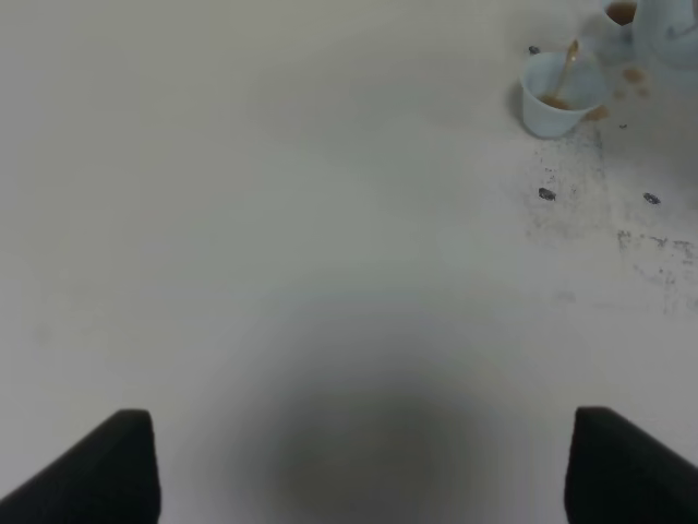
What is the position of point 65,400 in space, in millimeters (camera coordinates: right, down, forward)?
(-149, 69, 345)

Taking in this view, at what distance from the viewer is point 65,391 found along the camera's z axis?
0.348 metres

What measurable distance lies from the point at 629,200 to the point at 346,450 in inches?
10.07

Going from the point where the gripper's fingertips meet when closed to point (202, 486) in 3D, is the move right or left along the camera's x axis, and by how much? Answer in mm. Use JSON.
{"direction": "left", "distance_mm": 78}

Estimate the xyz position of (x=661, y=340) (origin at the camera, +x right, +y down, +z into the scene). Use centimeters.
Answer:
(17.8, 4.3, 38.7)

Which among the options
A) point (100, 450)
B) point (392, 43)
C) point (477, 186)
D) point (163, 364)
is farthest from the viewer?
point (392, 43)

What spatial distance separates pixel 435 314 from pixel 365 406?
7.1cm

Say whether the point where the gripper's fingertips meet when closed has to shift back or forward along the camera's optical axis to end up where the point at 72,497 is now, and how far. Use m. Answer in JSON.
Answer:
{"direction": "back", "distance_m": 0.035}

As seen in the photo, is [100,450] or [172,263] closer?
[100,450]

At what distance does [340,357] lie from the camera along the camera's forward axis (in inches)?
14.53

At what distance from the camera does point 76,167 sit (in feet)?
1.400

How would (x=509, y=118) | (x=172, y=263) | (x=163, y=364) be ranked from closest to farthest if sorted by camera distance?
(x=163, y=364) → (x=172, y=263) → (x=509, y=118)

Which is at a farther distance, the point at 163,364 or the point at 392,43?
the point at 392,43

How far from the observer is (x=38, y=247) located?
39.3 centimetres

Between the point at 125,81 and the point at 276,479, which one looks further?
the point at 125,81

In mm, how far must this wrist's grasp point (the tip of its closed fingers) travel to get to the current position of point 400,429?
233

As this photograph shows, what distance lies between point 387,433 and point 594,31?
1.257 feet

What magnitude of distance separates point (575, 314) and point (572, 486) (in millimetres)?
287

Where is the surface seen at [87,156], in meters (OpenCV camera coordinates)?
(-0.173, -0.071, 0.432)

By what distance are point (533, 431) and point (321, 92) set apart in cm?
27.6

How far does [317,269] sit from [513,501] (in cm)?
16.8

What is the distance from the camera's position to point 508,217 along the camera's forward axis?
43.1cm

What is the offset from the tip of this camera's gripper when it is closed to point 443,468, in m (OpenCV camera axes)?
(0.042, 0.073, 0.216)

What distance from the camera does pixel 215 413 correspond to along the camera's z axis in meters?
0.347

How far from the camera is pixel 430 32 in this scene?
526 millimetres

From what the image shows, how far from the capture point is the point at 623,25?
492 mm

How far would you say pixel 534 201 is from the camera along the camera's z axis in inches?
17.31
